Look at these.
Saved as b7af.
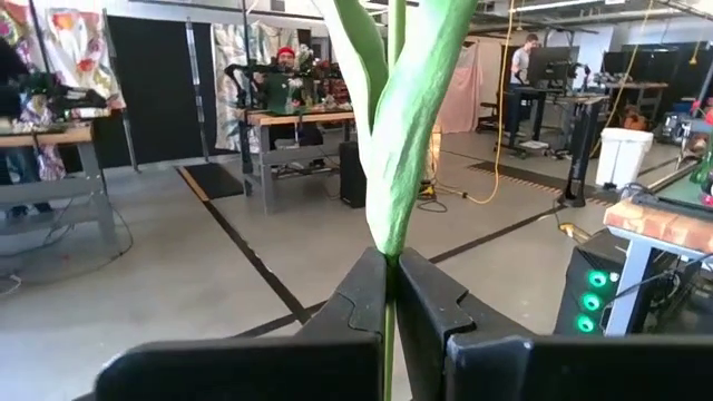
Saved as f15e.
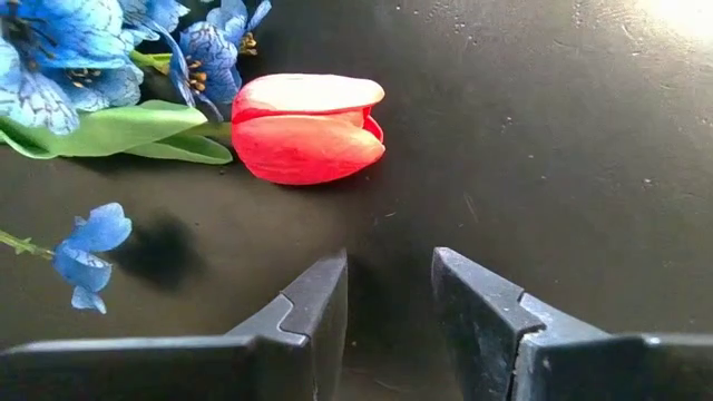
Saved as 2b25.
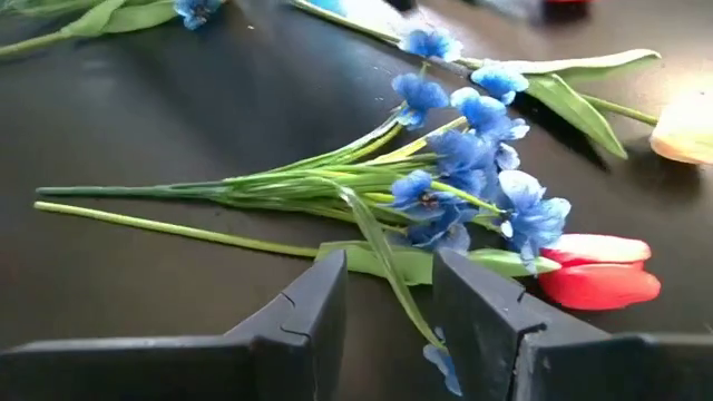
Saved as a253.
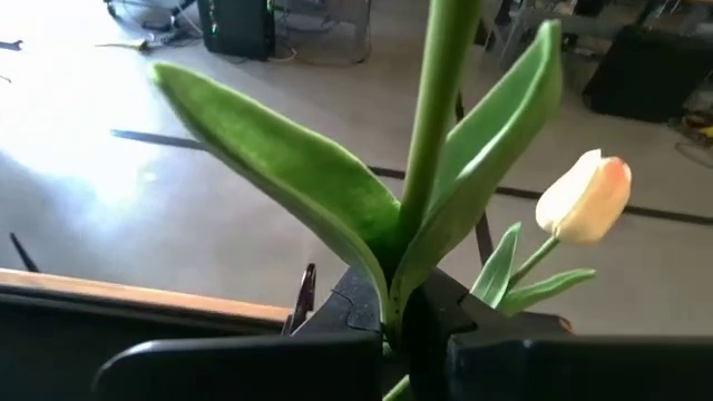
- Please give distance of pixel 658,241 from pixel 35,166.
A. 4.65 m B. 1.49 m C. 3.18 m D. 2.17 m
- C
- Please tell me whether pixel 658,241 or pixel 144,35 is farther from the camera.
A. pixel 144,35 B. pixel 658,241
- A
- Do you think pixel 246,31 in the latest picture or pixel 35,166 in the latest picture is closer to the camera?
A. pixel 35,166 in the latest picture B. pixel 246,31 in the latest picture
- A
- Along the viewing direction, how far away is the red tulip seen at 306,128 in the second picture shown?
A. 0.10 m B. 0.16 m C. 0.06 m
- A
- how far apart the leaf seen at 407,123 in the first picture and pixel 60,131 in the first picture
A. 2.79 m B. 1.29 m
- A
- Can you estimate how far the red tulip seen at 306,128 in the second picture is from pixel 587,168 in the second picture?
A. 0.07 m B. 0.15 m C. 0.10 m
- C
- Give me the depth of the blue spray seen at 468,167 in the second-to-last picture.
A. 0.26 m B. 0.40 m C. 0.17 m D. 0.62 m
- C
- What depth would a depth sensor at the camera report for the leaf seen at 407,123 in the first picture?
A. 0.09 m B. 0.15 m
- A
